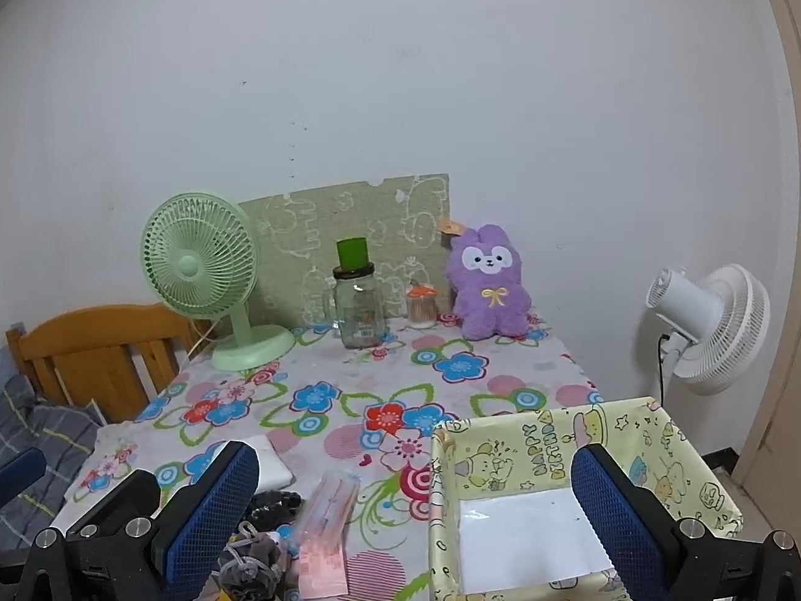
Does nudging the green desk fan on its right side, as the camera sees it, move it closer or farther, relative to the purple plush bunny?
Farther.

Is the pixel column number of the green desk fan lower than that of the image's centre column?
Yes.

